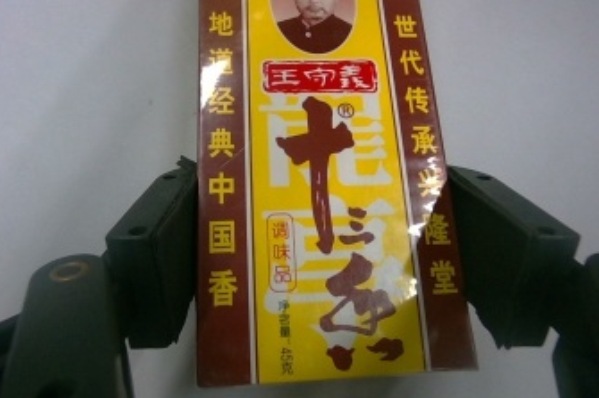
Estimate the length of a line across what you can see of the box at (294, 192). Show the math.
Actual size ≈ 5.2 cm
Opposite edges: (201, 192), (447, 192)
Size in the image = 447 - 201 = 246 px
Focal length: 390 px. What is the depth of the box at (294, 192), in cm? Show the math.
Distance = focal length * actual size / size in the image = 390 * 5.2 / 246 = 8.2 cm
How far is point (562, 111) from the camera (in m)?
0.13
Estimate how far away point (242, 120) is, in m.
0.08
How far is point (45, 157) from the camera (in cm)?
10.5
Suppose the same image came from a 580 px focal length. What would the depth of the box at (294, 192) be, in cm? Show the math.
Distance = focal length * actual size / size in the image = 580 * 5.2 / 246 = 12.3 cm
